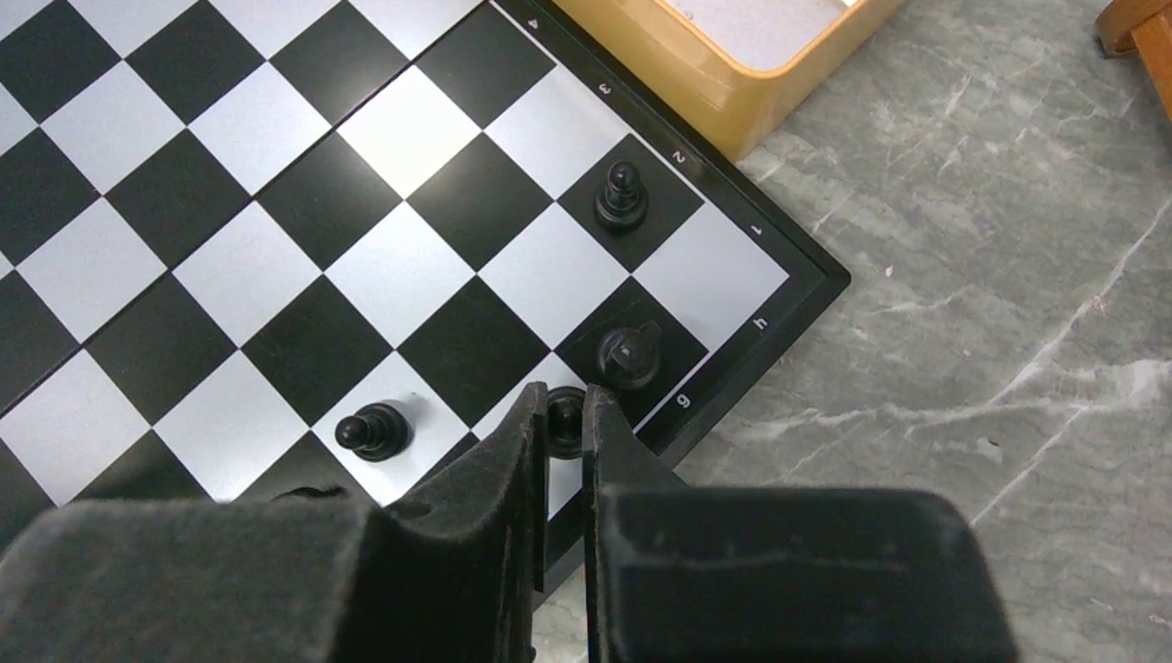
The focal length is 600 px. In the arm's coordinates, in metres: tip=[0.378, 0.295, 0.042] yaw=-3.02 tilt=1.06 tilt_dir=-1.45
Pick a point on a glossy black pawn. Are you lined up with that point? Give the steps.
Glossy black pawn: at (372, 434)
Spot straight below the gripper: (576, 408)
Gap right in the image ≈ -0.054 m
Gap up in the image ≈ -0.007 m
Image right, in the arm's axes = (cos(yaw), sin(yaw)) = (cos(-3.02), sin(-3.02)) = (-0.993, -0.121)
Image up, in the arm's axes = (-sin(yaw), cos(yaw)) = (0.121, -0.993)
Move = gap right * image right + gap up * image up = -0.054 * (-0.993, -0.121) + (-0.007) * (0.121, -0.993) = (0.053, 0.013) m
Goal = tip + move = (0.378, 0.295) + (0.053, 0.013) = (0.431, 0.308) m
Length of the move = sqrt(0.053^2 + 0.013^2) = 0.055 m
Lined up (within 0.02 m)? 0.055 >= 0.02, so no
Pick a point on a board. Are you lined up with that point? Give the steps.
Board: at (307, 245)
Spot straight below the gripper: (576, 408)
Gap right in the image ≈ -0.079 m
Gap up in the image ≈ 0.047 m
Image right, in the arm's axes = (cos(yaw), sin(yaw)) = (cos(-3.02), sin(-3.02)) = (-0.993, -0.121)
Image up, in the arm's axes = (-sin(yaw), cos(yaw)) = (0.121, -0.993)
Move = gap right * image right + gap up * image up = -0.079 * (-0.993, -0.121) + 0.047 * (0.121, -0.993) = (0.084, -0.037) m
Goal = tip + move = (0.378, 0.295) + (0.084, -0.037) = (0.462, 0.258) m
Length of the move = sqrt(0.084^2 + (-0.037)^2) = 0.092 m
Lined up (within 0.02 m)? 0.092 >= 0.02, so no
